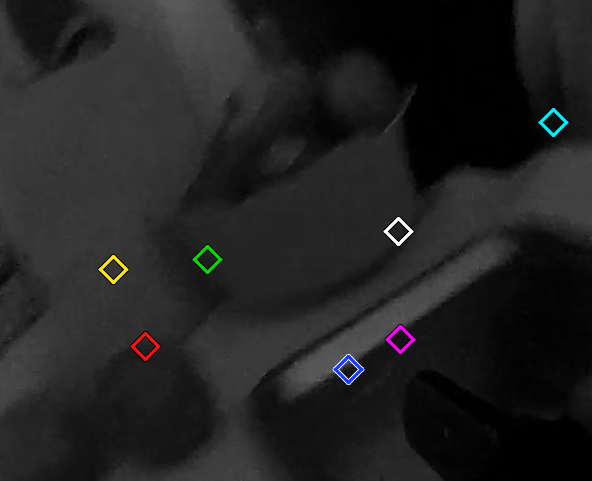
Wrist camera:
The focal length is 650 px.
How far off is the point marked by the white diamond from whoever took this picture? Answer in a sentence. The point marked by the white diamond lies at roughly 463 millimeters from the camera.
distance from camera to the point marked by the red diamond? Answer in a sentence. The distance between the lens and the point marked by the red diamond is 353 millimeters.
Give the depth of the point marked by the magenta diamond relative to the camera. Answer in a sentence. In this image, the depth of the point marked by the magenta diamond is roughly 369 millimeters.
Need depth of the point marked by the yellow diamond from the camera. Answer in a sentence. Relative to the camera, the point marked by the yellow diamond sits at a depth of 473 millimeters.
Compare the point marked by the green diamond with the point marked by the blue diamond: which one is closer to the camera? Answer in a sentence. Between the point marked by the green diamond and the point marked by the blue diamond, the one that comes first in depth is the point marked by the blue diamond.
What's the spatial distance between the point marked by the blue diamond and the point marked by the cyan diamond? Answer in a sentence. The segment joining the point marked by the blue diamond and the point marked by the cyan diamond has a length of 489 millimeters.
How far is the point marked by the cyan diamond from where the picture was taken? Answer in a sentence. In this image, the depth of the point marked by the cyan diamond is roughly 717 millimeters.
